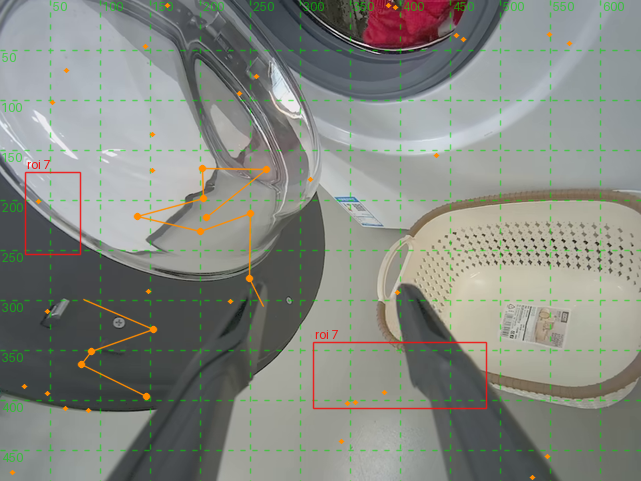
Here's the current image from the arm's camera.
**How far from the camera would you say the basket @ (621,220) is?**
342 millimetres

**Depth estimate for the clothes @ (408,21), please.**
394 millimetres

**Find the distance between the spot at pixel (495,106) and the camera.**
353 millimetres

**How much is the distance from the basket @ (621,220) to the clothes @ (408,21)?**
331 millimetres

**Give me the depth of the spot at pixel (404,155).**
480 millimetres

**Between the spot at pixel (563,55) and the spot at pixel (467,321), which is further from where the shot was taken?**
the spot at pixel (467,321)

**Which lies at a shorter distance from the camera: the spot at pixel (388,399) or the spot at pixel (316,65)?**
the spot at pixel (316,65)

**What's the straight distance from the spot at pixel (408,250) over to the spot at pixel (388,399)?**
245 millimetres

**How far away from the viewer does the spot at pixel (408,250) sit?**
508 millimetres

